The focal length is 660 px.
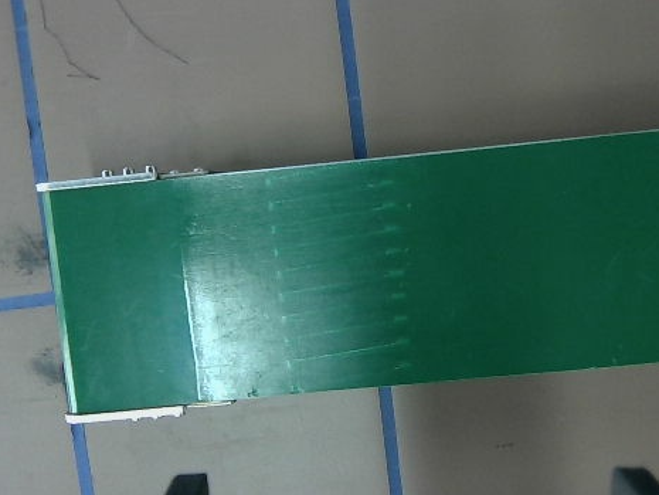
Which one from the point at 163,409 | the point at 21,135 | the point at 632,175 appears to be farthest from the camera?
the point at 21,135

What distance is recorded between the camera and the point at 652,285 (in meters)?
0.422

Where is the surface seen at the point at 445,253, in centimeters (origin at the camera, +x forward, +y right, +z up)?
(43.0, 7.7, -0.4)

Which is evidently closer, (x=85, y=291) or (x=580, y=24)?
(x=85, y=291)

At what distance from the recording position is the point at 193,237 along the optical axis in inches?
17.26

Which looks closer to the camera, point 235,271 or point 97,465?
point 235,271

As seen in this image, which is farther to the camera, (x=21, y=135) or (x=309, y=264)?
(x=21, y=135)

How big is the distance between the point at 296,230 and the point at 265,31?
161mm

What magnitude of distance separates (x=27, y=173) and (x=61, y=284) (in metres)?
0.116

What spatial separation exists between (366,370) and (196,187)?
0.166 meters

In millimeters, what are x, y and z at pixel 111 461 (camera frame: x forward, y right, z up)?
(522, -171, -168)

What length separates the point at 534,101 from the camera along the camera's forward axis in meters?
0.480

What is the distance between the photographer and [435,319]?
1.423ft

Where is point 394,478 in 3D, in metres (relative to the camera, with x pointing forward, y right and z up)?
(0.509, 0.051, -0.180)

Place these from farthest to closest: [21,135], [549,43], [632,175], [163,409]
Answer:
[21,135] > [549,43] > [163,409] > [632,175]

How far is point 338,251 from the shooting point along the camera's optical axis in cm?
43.4

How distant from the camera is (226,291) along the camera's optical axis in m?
0.441

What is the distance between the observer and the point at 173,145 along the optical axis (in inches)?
19.69

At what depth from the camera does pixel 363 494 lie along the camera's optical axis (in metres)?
0.512

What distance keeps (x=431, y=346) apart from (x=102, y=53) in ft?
1.065

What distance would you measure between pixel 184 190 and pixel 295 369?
0.140 metres

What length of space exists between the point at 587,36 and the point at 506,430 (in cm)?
30.3

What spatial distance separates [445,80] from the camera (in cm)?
48.3
